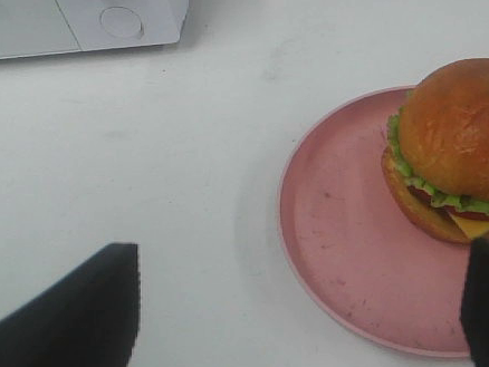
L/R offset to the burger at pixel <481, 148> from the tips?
10.8 centimetres right.
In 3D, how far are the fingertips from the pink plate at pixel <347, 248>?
27.5 centimetres.
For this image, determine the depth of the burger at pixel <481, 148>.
32.4 centimetres.
